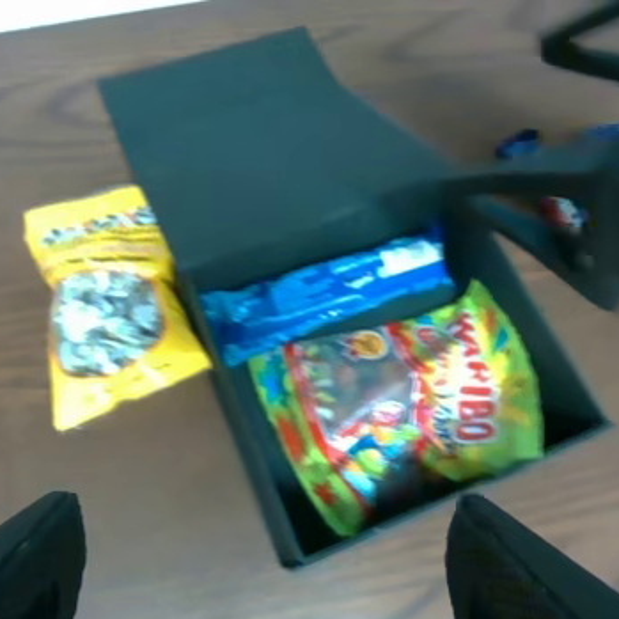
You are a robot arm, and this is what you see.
Along the gripper's pointing direction, would the yellow packet lie beyond a 10 cm advance? (Y/N)
Answer:
Y
Estimate the straight-line distance from the gripper tips to the box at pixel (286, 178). [centimeters] Number only.
Answer:
33.7
Compute the lateral displacement of the yellow packet from the center of the fingertips. [centimeters] Number only. Use signs: + is left.
Answer:
8.9
